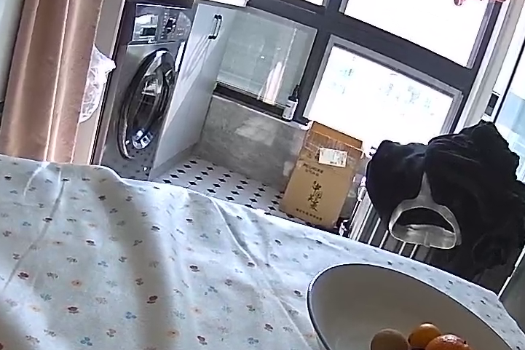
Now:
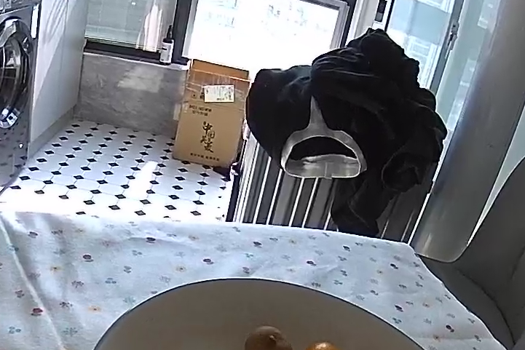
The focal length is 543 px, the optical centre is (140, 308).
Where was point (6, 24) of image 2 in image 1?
[157, 54]
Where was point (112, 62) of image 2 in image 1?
[236, 108]
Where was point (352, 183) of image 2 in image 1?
[446, 254]
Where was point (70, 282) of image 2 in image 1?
[268, 254]
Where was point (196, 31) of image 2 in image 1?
[319, 95]
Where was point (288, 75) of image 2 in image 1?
[407, 149]
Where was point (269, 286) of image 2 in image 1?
[408, 280]
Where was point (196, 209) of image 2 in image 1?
hidden
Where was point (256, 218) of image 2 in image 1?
hidden
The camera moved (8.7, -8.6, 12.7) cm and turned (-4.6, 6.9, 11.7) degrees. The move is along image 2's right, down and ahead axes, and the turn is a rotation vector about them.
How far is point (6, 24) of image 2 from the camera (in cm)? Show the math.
Same point in image 1: (157, 54)
Lens distortion: too large to triangulate
Estimated depth ≈ 152.5 cm
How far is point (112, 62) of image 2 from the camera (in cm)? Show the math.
Same point in image 1: (236, 108)
Lens distortion: too large to triangulate
Estimated depth ≈ 251.1 cm
